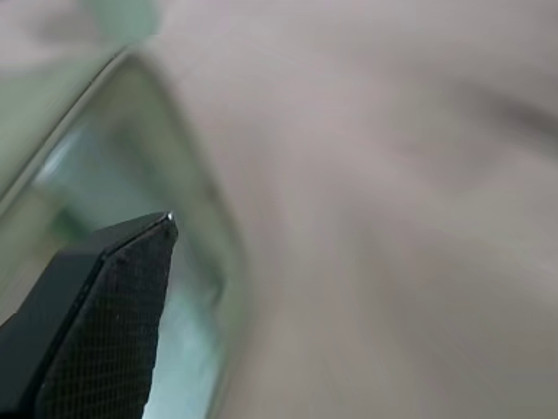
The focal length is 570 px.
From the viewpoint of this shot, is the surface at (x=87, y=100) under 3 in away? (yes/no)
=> no
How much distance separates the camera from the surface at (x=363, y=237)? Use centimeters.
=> Roughly 30.6 cm from the viewpoint.
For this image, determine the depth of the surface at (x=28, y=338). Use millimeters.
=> Somewhere near 66 mm.
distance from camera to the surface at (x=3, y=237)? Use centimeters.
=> About 14.5 cm.
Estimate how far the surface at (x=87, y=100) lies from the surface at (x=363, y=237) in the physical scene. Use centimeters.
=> Somewhere around 17.9 cm.
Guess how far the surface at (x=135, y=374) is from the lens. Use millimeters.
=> 83 mm, roughly.
